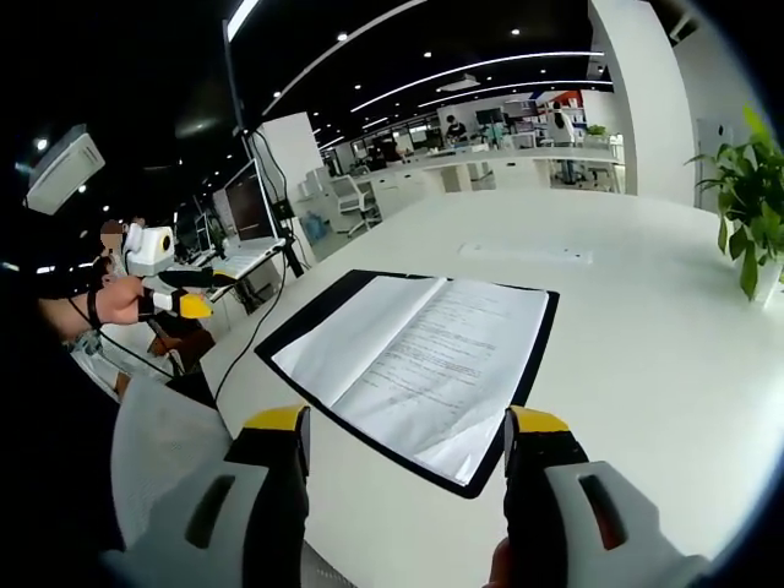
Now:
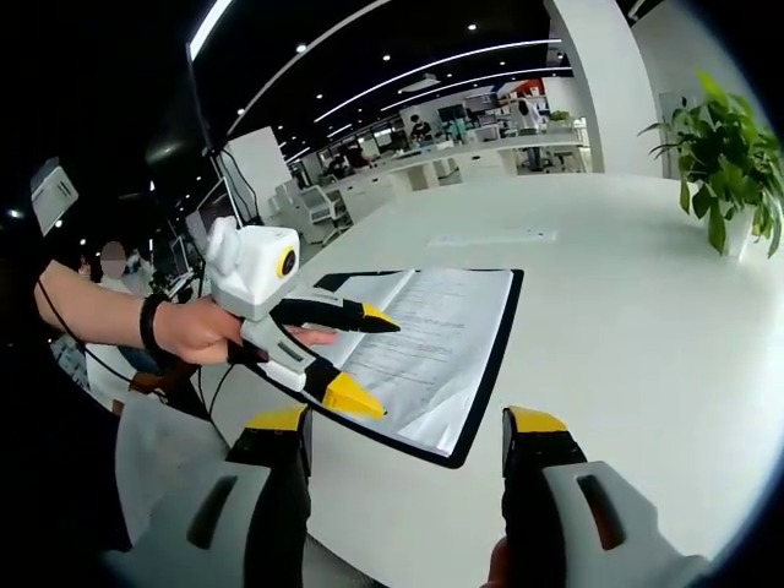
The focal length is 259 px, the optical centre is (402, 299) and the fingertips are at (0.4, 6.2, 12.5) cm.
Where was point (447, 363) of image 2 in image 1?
[475, 386]
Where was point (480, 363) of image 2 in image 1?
[509, 390]
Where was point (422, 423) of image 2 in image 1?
[442, 449]
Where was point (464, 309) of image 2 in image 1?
[497, 328]
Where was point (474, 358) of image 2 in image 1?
[503, 384]
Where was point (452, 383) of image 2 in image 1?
[477, 409]
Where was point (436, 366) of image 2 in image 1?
[463, 389]
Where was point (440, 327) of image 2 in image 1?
[470, 346]
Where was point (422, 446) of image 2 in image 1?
[439, 473]
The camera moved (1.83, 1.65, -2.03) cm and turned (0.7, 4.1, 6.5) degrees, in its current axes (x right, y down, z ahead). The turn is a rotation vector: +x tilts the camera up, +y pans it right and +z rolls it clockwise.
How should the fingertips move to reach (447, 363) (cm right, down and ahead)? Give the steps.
Same point in image 1: (475, 386)
Lens distortion: too large to triangulate
Depth by eye ~ 28.7 cm
Right of the camera ~ 5.2 cm
Down from the camera ~ 7.3 cm
From the fingertips = (right, down, depth) - fingertips = (5.2, 7.3, 28.7) - (0.4, 6.2, 12.5) = (4.8, 1.1, 16.2) cm
Would the fingertips close on that exact spot? no
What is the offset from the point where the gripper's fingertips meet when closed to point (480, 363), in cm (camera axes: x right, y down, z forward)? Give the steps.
Same point in image 1: (509, 390)
Lens distortion: too large to triangulate
Depth by eye ~ 27.1 cm
Right of the camera ~ 8.7 cm
Down from the camera ~ 7.0 cm
From the fingertips = (right, down, depth) - fingertips = (8.7, 7.0, 27.1) - (0.4, 6.2, 12.5) = (8.3, 0.8, 14.6) cm
Would the fingertips close on that exact spot? no
